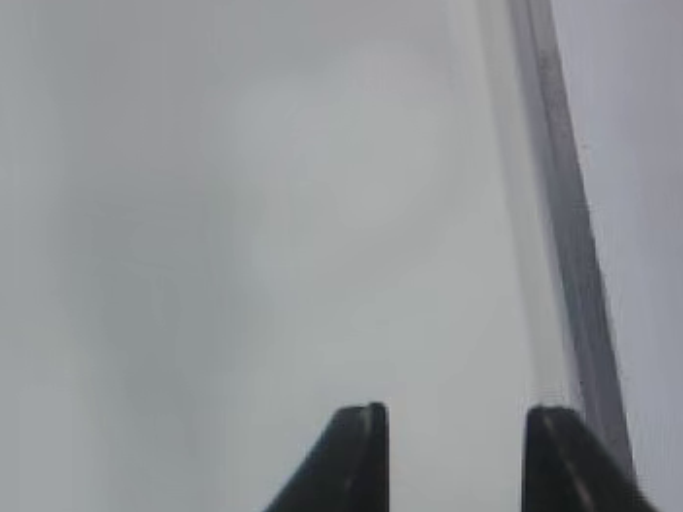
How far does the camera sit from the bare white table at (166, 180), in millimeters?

458 millimeters

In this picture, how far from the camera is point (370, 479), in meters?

0.099 meters

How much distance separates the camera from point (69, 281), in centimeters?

45.1 centimeters

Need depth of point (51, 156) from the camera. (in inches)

18.4 inches

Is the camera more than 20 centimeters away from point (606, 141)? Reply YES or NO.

YES

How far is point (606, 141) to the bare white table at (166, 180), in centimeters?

20.5 centimeters

